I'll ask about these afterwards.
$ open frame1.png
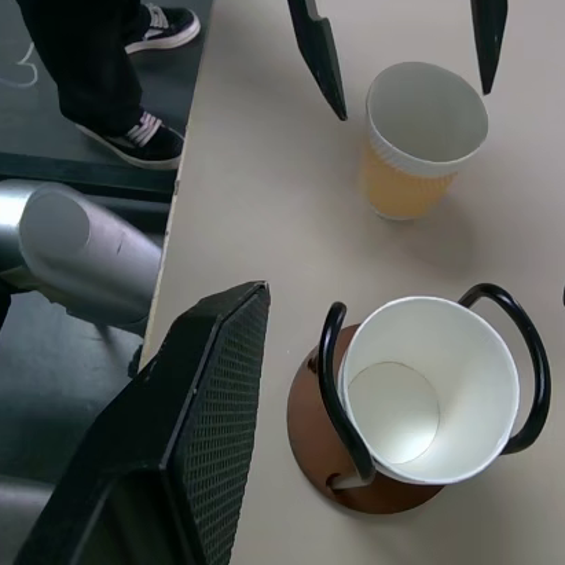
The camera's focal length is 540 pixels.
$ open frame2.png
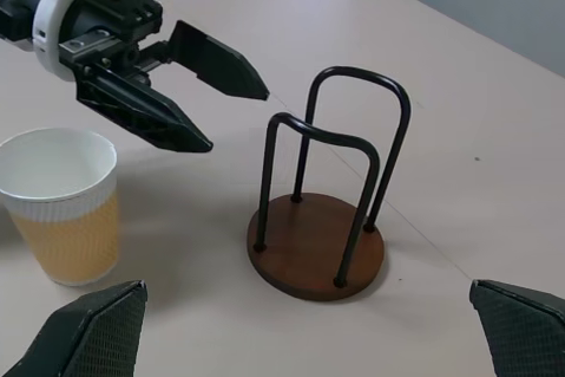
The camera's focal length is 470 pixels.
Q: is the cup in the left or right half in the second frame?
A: Left
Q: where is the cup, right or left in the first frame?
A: Right
